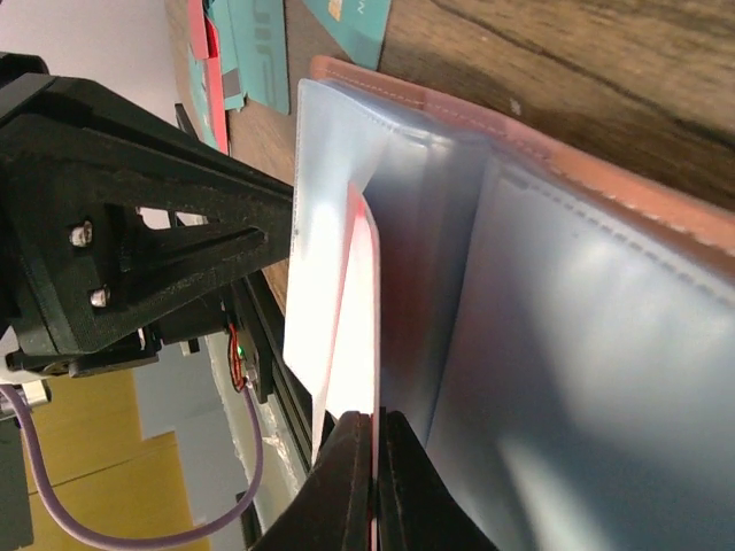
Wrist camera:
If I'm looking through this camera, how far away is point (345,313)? Approximately 0.119 meters
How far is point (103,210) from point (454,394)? Approximately 0.104 meters
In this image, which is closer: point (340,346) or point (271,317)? Point (340,346)
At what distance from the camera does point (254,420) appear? Approximately 0.403 meters
